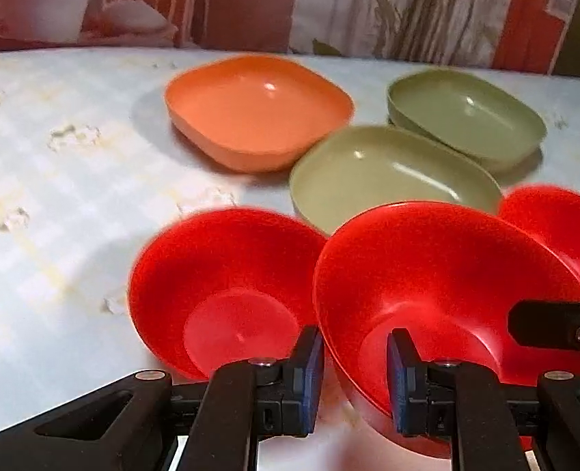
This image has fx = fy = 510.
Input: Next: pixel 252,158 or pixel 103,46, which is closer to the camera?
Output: pixel 252,158
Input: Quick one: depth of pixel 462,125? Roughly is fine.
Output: 18 inches
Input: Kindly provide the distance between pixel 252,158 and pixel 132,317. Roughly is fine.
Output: 7 inches
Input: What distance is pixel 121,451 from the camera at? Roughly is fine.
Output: 3 inches
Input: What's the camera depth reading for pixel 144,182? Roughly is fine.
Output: 14 inches
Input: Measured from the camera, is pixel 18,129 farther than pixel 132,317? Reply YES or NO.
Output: YES
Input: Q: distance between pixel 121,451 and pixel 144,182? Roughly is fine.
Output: 12 inches
